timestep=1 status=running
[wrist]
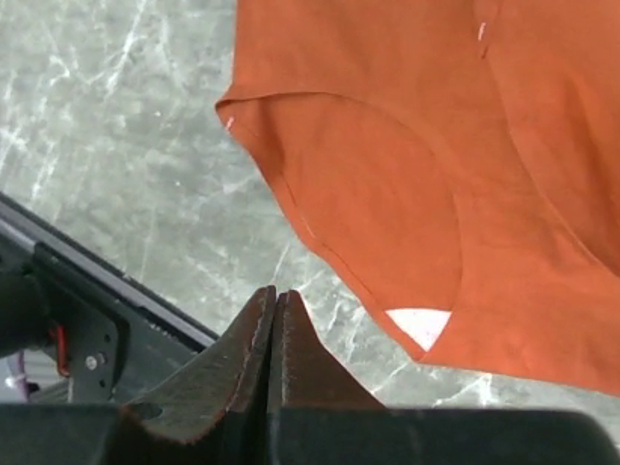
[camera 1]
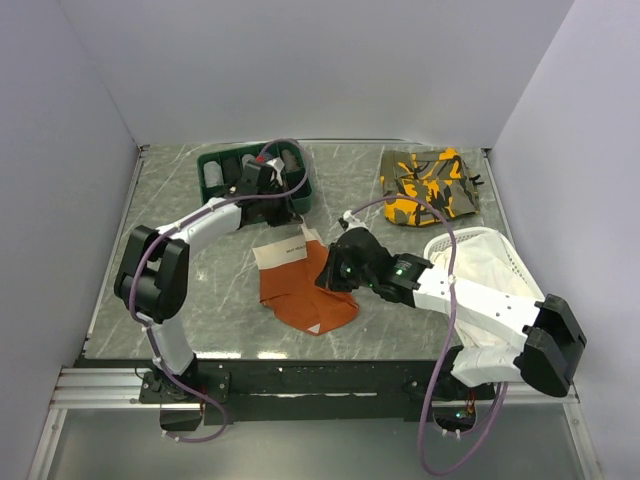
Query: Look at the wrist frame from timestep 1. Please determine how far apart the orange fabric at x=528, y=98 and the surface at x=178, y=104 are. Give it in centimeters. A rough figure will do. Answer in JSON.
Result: {"value_cm": 20}
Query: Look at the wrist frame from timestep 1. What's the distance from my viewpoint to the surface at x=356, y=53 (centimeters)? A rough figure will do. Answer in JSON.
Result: {"value_cm": 28}
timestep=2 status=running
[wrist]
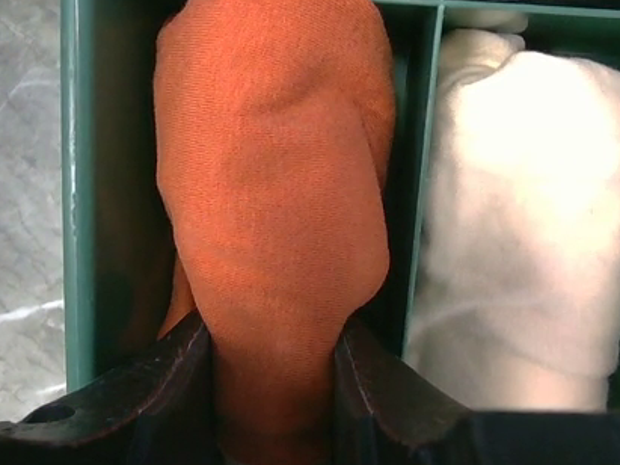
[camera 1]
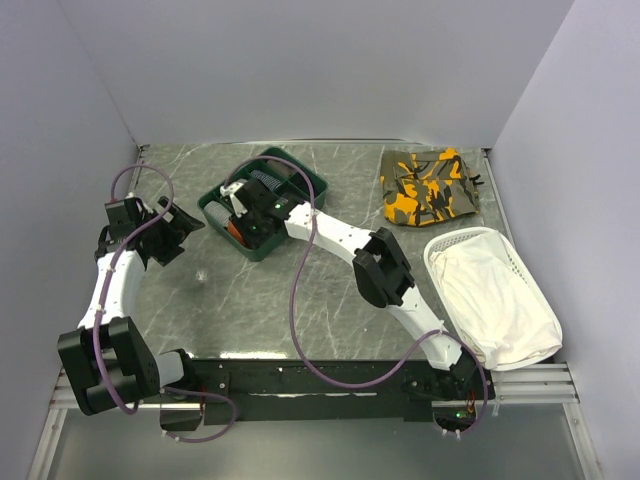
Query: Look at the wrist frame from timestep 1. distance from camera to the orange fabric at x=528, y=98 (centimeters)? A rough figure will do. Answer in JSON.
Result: {"value_cm": 24}
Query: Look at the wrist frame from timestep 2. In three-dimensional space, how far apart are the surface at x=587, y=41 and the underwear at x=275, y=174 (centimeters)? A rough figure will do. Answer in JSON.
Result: {"value_cm": 8}
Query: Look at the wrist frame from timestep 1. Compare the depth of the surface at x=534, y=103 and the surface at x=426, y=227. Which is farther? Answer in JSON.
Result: {"value": "surface at x=426, y=227"}
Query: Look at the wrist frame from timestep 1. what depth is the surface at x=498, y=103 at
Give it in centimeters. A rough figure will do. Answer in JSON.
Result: {"value_cm": 25}
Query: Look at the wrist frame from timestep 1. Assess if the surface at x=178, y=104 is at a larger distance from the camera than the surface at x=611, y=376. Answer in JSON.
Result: {"value": true}
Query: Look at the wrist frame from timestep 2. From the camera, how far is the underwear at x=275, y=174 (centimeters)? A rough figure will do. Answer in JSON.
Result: {"value_cm": 10}
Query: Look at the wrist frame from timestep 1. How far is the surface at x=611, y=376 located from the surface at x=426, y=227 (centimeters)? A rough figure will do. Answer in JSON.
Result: {"value_cm": 10}
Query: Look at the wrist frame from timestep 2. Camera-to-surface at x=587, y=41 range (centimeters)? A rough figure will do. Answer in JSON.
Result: {"value_cm": 13}
